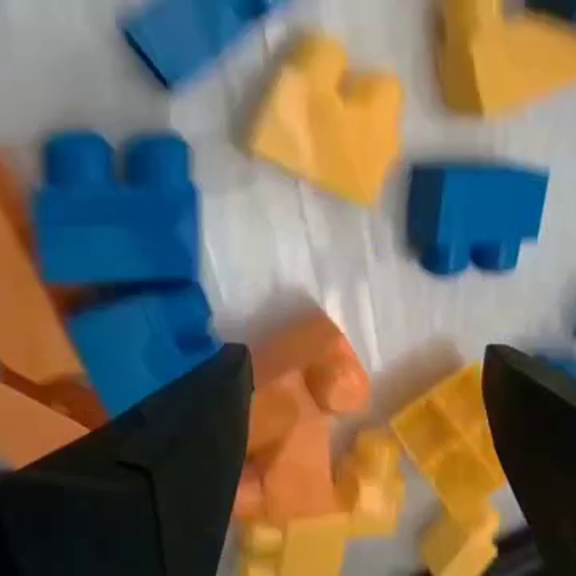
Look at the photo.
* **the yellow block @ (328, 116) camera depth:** 8.8 inches
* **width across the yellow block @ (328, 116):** 2.6 inches
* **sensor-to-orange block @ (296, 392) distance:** 10.2 inches
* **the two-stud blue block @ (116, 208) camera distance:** 8.3 inches
